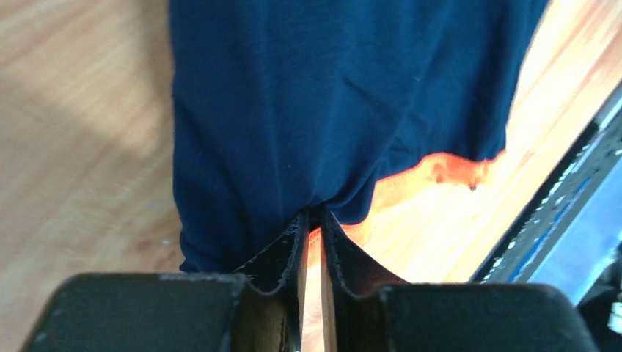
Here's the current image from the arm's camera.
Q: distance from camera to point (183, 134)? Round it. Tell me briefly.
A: 4 inches or so.
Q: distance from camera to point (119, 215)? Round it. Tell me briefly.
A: 4 inches or so.
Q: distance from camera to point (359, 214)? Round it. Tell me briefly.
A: 6 inches or so.
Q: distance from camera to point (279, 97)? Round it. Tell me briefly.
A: 5 inches or so.
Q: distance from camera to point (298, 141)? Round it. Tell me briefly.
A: 5 inches or so.
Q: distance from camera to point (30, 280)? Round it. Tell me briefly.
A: 4 inches or so.
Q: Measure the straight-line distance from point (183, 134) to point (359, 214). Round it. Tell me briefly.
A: That's roughly 4 inches.
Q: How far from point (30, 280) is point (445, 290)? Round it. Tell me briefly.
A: Roughly 5 inches.
